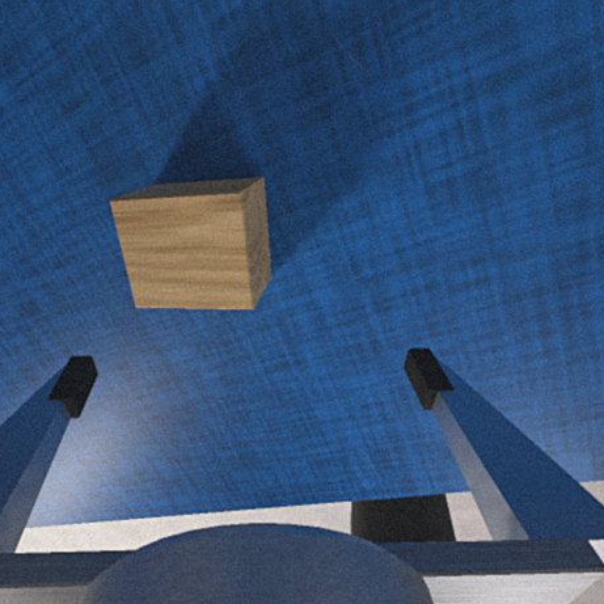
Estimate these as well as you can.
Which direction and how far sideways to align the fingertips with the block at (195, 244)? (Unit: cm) 1.9 left
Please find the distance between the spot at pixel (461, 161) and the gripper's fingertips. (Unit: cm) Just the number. 10.4
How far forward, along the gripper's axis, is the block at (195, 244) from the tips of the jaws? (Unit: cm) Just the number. 3.0
